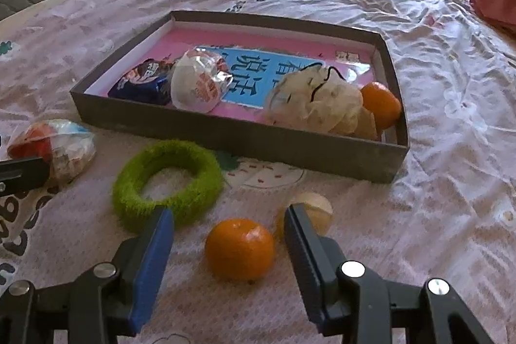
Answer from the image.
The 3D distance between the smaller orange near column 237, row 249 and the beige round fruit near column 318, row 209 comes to 5.1 cm.
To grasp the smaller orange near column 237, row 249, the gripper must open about 3.7 cm.
